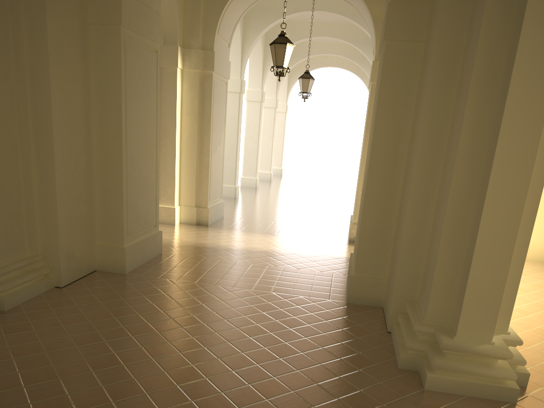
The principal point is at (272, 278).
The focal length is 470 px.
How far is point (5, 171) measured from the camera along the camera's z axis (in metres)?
5.69

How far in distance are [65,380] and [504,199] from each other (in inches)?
172

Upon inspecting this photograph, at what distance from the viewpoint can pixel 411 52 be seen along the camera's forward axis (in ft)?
19.5

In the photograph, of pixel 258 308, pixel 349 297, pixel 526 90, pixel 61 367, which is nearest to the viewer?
pixel 526 90

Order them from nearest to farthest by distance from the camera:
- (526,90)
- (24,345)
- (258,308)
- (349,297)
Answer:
(526,90) → (24,345) → (258,308) → (349,297)

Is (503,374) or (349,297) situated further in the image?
(349,297)

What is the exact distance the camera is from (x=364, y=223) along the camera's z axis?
6.63m

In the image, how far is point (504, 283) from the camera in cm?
449

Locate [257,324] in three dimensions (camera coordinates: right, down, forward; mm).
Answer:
(-185, 584, 5894)

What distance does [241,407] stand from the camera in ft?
13.4

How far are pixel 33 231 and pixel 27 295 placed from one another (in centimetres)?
90

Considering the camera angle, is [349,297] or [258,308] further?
[349,297]

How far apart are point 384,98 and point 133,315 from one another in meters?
4.31

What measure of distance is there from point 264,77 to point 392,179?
14524 mm

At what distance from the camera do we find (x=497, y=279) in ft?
14.7

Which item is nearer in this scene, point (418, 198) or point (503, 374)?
point (503, 374)

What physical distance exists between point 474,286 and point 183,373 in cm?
297

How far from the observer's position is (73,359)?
466cm

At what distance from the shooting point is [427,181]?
5.39 m

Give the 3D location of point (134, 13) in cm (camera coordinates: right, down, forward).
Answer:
(-198, -380, 667)

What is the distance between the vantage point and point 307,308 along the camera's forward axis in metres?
6.56

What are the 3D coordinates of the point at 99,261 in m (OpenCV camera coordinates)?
(-2.75, -0.27, 7.42)

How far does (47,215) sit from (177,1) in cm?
633
